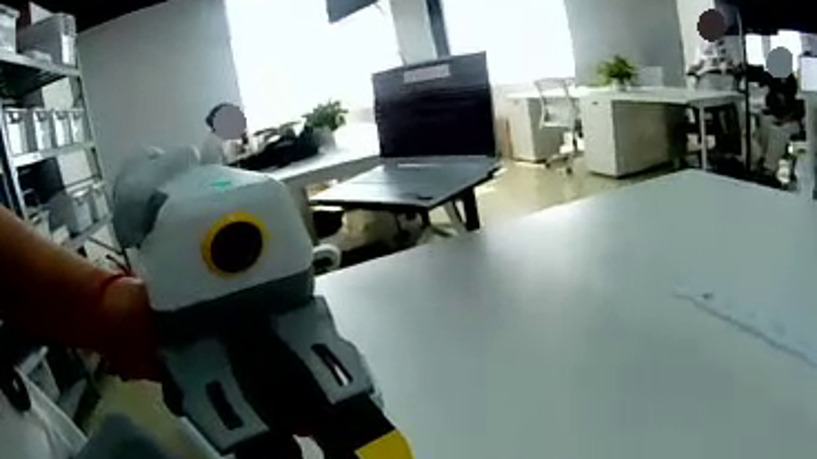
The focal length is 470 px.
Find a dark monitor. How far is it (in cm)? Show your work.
Position in the image: (431, 105)
Opposite edges: (429, 62), (438, 153)
Apparent span = sqrt((438 - 429)^2 + (153 - 62)^2) = 91 px
Actual span ≈ 20.9 cm
Depth = focal length * actual span / apparent span = 470 * 20.9 / 91 = 107.9 cm
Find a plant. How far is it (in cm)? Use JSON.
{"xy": [327, 116], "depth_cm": 321.1}
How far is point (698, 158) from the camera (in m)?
3.781
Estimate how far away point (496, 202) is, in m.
3.589
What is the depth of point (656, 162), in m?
3.768
